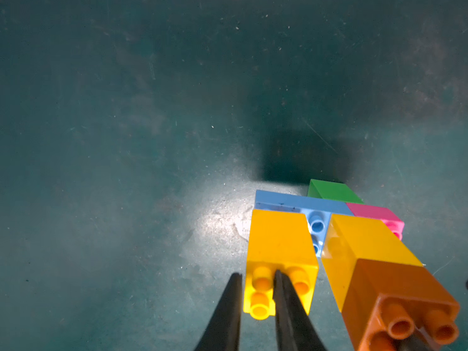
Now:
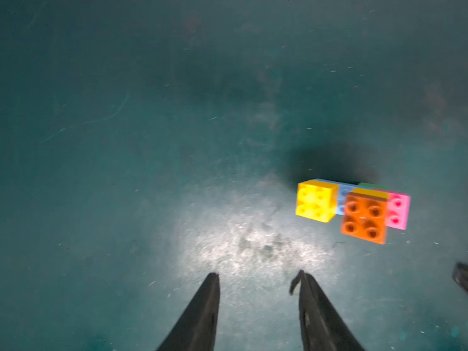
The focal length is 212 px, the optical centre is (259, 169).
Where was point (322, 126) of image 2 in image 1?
[231, 121]
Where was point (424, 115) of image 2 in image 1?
[403, 81]
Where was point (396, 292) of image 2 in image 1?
hidden
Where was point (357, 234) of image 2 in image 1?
moved
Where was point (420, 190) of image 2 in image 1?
[396, 198]
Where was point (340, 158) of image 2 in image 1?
[267, 164]
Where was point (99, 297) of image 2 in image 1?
[13, 334]
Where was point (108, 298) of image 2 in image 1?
[23, 335]
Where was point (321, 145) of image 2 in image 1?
[234, 148]
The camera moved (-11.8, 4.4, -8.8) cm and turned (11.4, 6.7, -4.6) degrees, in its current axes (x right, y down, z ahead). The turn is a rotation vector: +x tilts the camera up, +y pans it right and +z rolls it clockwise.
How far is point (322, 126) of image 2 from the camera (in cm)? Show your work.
Same point in image 1: (231, 121)
Lens distortion: small
Corrected for the turn = (231, 121) rotated by (-11.4, -6.7, 4.6) degrees = (209, 160)
Parallax in x = 209 - 322 = -113 px
Pixels from centre = 209 - 259 = -50 px
Depth = (focal length * move right - pixels from centre * move ahead) / parallax = (212 * (-11.8) - (-50) * (-8.8)) / (-113) = (-2501.6 - 440) / (-113) = -2941.6 / (-113) = 26.0 cm
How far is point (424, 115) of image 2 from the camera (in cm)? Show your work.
Same point in image 1: (403, 81)
Lens distortion: small, but non-square pixels can throw off triangulation
Depth: about 27.2 cm
